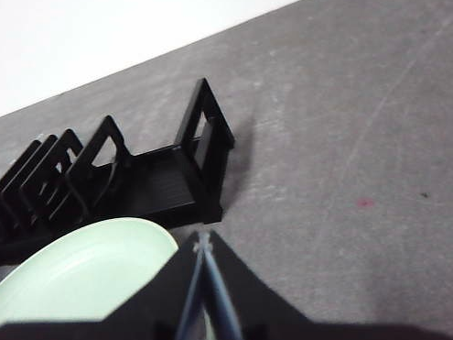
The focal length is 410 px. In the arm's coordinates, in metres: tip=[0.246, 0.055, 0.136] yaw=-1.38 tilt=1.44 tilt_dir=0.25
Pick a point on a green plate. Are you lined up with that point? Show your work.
Green plate: at (78, 281)
Spot straight below the gripper: below the image
Error right in the image ≈ -0.163 m
Error up in the image ≈ 0.151 m
Image right, in the arm's axes = (cos(yaw), sin(yaw)) = (cos(-1.38), sin(-1.38)) = (0.190, -0.982)
Image up, in the arm's axes = (-sin(yaw), cos(yaw)) = (0.982, 0.190)
Move = error right × image right + error up × image up = -0.163 × (0.190, -0.982) + 0.151 × (0.982, 0.190) = (0.117, 0.189) m
Target = tip + move = (0.246, 0.055) + (0.117, 0.189) = (0.363, 0.244) m
Distance to move = √(0.117² + 0.189²) = 0.222 m
Lined up (within 0.02 m)? 0.222 ≥ 0.02, so no
